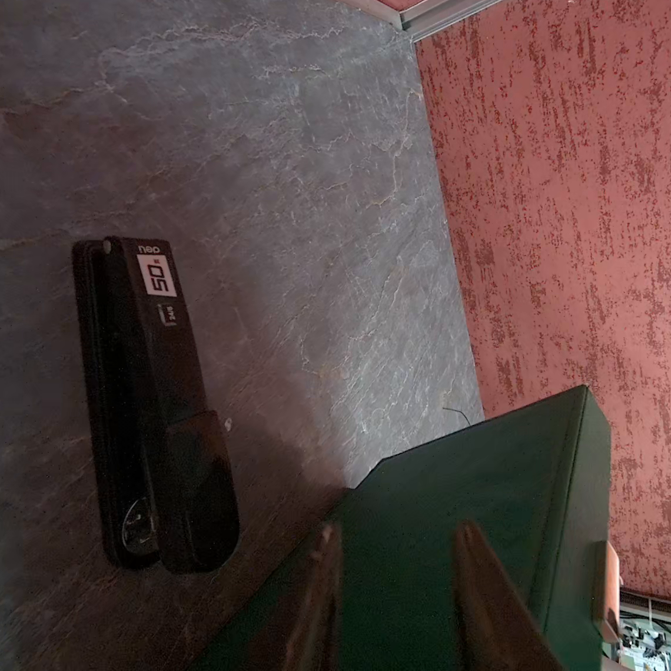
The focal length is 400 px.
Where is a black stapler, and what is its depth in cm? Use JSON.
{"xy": [166, 490], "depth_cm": 17.0}
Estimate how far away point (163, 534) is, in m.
0.175
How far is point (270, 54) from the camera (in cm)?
30.9
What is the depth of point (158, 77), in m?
0.230
